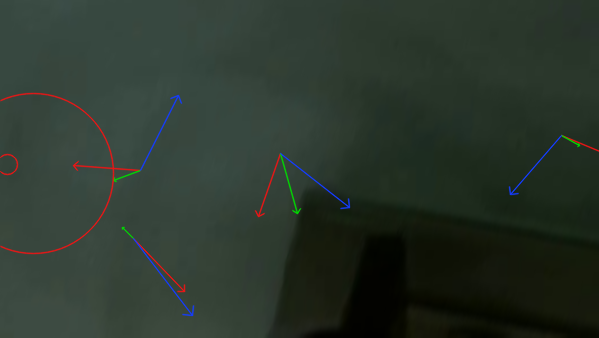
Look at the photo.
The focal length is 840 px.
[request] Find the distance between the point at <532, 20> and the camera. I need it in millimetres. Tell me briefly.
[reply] Looks like 208 millimetres.
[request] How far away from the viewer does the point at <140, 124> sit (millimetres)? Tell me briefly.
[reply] Estimated at 239 millimetres.
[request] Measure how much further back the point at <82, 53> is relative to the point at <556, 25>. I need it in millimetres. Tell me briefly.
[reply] Estimated 38 millimetres.
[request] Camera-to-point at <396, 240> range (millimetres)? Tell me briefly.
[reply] Estimated at 152 millimetres.
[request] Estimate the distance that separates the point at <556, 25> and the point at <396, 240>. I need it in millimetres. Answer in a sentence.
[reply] My estimate is 87 millimetres.
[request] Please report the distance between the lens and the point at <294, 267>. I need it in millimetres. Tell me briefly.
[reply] 192 millimetres, roughly.
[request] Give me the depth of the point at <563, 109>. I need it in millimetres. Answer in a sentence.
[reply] That's 205 millimetres.
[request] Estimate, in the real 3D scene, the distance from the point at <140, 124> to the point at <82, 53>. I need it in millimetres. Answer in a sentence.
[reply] It's about 25 millimetres.
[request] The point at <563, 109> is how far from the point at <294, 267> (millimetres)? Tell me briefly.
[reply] Somewhere around 78 millimetres.
